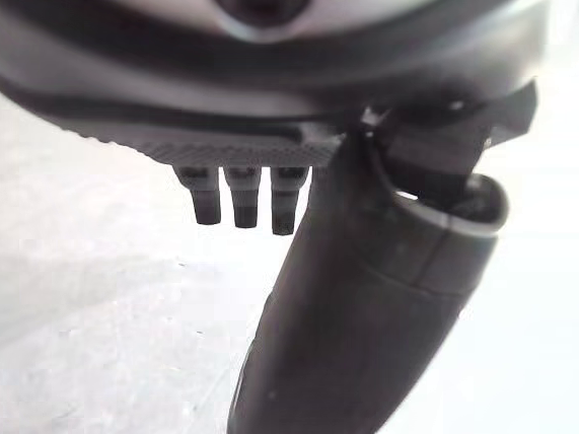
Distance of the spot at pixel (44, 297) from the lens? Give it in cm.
20.8
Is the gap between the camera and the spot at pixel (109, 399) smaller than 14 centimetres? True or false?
false
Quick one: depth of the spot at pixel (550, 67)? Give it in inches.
18.1
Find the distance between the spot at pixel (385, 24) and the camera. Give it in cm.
4.3
